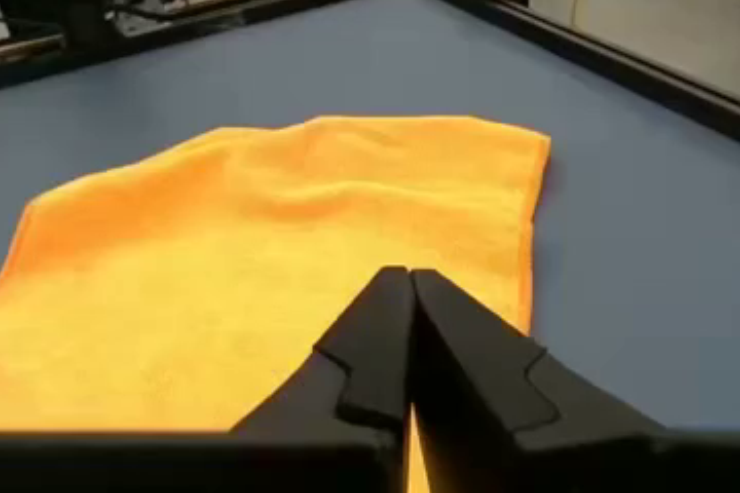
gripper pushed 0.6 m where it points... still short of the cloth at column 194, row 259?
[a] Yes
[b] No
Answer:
b
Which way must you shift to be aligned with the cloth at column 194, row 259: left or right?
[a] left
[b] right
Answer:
a
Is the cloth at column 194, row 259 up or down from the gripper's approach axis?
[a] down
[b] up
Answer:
a
